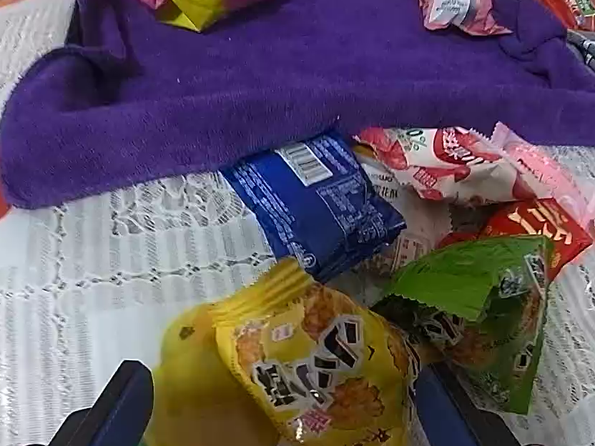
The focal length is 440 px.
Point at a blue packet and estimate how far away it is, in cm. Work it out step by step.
Position in the image: (318, 201)
Opposite edges: (264, 235), (362, 170)
Size in the image = sqrt((362 - 264)^2 + (235 - 170)^2) = 118 px
Physical size: about 4.4 cm
Distance = focal length * physical size / size in the image = 440 * 4.4 / 118 = 16.4 cm
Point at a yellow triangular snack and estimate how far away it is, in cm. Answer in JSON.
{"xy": [329, 387], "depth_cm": 11.4}
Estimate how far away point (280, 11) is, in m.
0.268
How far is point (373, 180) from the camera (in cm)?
17.3
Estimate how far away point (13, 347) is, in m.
0.144
